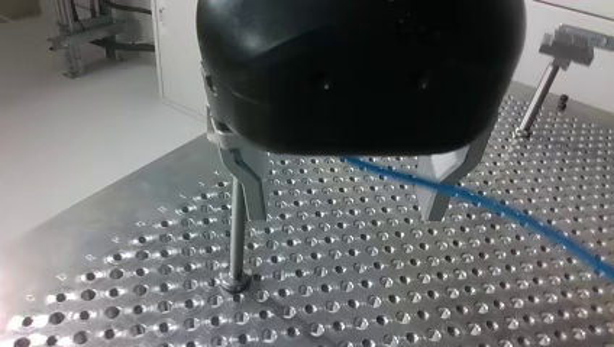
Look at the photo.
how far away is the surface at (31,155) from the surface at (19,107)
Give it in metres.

0.333 metres.

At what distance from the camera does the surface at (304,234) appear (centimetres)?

32.2 centimetres.

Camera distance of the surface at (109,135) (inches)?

62.6 inches.

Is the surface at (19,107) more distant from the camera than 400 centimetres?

No.

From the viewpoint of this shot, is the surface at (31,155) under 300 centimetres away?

Yes.

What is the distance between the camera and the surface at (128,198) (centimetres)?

32.7 centimetres.

